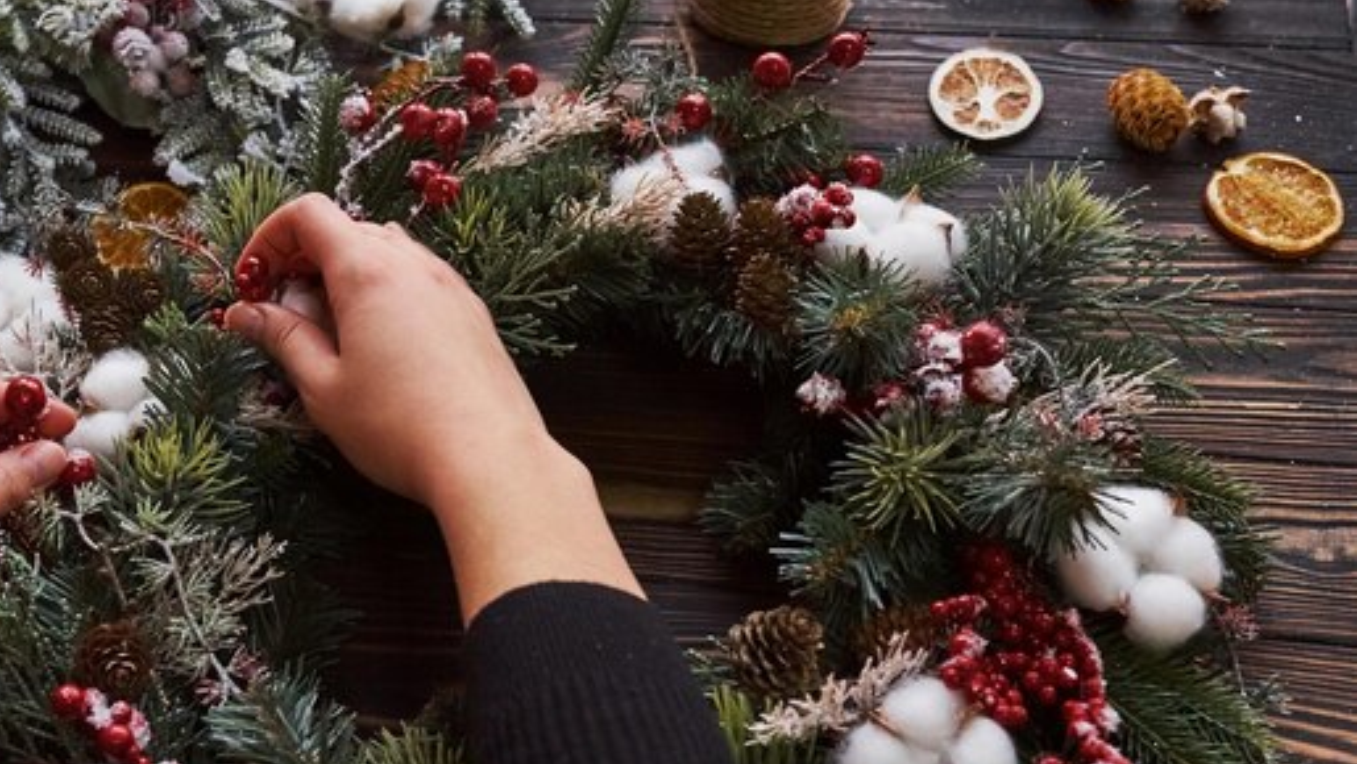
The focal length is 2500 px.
Measure how far the point at <1295, 77> and the dried citrus slice @ <1273, 204> are from each other.
Options: 8.2 centimetres | 11.8 centimetres
Answer: 8.2 centimetres
Can you see whether the dried citrus slice @ <1273, 204> or the red berry cluster @ <1042, 681> is farther from the camera?
Options: the dried citrus slice | the red berry cluster
Answer: the dried citrus slice
What's the distance to the point at <588, 644> from the camera position?
Options: 238.4 centimetres | 140.3 centimetres | 82.6 centimetres
Answer: 82.6 centimetres
